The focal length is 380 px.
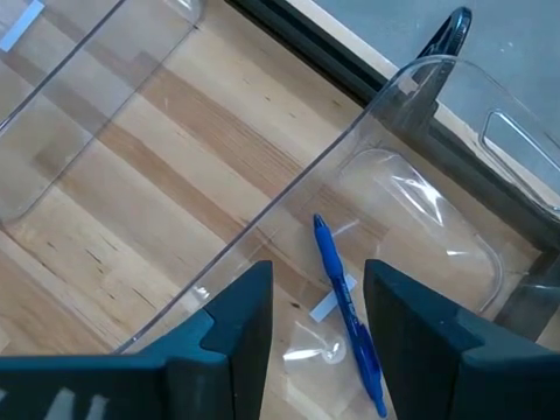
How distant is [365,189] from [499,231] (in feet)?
0.352

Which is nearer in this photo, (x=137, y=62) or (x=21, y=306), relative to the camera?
(x=21, y=306)

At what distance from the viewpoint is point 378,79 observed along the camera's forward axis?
10.55 inches

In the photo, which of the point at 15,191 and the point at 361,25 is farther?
the point at 361,25

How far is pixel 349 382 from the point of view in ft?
0.857

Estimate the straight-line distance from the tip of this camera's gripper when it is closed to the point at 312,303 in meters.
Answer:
0.164

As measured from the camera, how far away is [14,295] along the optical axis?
25.6cm

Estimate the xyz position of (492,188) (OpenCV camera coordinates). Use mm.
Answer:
(156, -16, 272)

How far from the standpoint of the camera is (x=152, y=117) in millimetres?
275

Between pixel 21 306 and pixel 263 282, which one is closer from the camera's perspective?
pixel 263 282

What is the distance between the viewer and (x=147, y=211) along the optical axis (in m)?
0.267

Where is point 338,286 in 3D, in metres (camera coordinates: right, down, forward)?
(0.041, 0.053, 0.259)

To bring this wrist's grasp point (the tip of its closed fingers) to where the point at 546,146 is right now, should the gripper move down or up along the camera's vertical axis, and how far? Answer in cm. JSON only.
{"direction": "up", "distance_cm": 5.0}

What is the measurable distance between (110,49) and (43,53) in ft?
0.155

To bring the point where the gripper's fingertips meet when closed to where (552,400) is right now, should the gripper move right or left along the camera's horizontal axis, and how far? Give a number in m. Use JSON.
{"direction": "right", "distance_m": 0.018}

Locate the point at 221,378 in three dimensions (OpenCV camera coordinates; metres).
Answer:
(-0.008, 0.023, 0.050)

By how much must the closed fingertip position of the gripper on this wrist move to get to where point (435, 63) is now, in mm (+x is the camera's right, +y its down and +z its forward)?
(63, -90, 73)

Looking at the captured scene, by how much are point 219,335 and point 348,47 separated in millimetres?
268

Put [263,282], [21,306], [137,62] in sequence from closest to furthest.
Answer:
[263,282] < [21,306] < [137,62]

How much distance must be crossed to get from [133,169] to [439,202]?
0.738ft

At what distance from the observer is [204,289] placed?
10.35 inches

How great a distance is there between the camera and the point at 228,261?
0.874 feet

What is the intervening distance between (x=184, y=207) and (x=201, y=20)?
0.142 metres

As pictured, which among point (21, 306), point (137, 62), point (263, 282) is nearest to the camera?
point (263, 282)

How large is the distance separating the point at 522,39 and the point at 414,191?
3.527 ft

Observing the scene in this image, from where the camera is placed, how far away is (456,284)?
0.273 meters

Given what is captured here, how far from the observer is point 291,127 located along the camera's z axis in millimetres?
279
